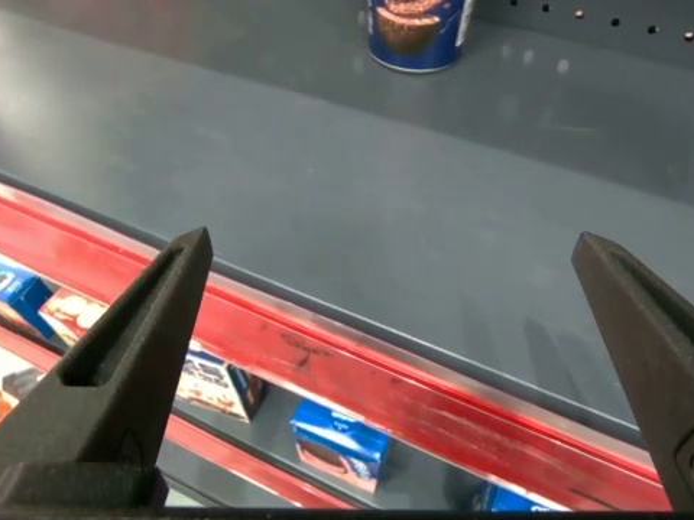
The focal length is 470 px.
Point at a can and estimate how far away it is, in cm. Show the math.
Position in the image: (417, 28)
Opposite edges: (369, 36), (464, 36)
Size in the image = 464 − 369 = 95 px
True size ≈ 6.1 cm
Depth = focal length × true size / size in the image = 470 × 6.1 / 95 = 30.2 cm
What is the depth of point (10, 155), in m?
0.260
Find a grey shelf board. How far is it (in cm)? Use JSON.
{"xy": [398, 192], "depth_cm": 24.4}
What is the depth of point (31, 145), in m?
0.265
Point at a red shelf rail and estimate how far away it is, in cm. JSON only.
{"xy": [511, 441], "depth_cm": 18.4}
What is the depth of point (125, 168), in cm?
25.5
